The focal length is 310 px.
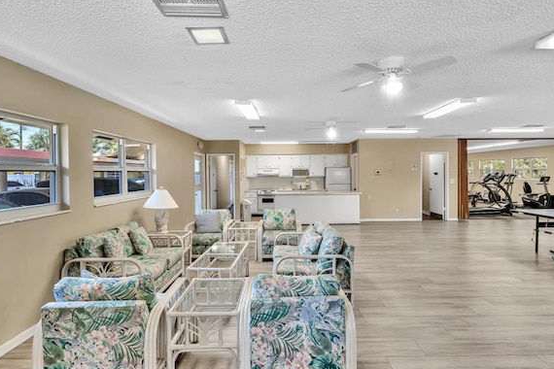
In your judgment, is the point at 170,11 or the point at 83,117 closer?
the point at 170,11

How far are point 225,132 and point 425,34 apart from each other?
563 cm

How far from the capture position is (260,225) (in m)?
5.14

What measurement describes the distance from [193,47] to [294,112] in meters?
2.65

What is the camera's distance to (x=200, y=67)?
2.76 metres

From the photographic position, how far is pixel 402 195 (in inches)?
349

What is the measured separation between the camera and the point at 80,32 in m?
2.08

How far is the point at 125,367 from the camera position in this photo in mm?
1746

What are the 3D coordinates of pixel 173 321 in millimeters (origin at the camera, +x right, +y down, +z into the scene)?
(-717, 954, 2164)

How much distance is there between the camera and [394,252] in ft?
17.7

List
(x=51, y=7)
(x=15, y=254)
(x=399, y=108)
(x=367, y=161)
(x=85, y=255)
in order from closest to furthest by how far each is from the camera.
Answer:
(x=51, y=7)
(x=15, y=254)
(x=85, y=255)
(x=399, y=108)
(x=367, y=161)

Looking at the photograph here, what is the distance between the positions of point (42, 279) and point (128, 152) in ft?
7.51

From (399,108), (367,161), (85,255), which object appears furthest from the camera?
(367,161)

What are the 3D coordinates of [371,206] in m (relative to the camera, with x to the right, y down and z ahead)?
(2.77, 0.63, 8.91)

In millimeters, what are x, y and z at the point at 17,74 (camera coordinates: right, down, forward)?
(-2192, -933, 2625)

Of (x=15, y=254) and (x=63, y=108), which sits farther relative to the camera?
(x=63, y=108)

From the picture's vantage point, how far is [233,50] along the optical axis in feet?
7.82

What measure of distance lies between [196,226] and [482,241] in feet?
18.6

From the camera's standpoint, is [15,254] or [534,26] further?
[15,254]

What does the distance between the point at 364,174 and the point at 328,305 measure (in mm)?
7573

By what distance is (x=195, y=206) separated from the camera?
805cm

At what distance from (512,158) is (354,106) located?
12.1 m

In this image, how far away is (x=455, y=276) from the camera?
417 cm
